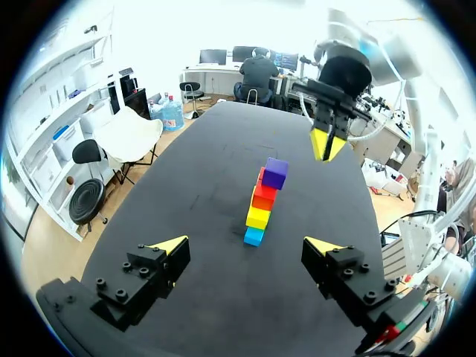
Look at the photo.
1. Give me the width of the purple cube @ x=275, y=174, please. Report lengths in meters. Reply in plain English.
Looks like 0.030 meters.
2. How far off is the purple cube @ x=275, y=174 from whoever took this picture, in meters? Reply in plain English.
Looks like 0.204 meters.
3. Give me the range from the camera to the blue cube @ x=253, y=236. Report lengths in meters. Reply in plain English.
Somewhere near 0.264 meters.
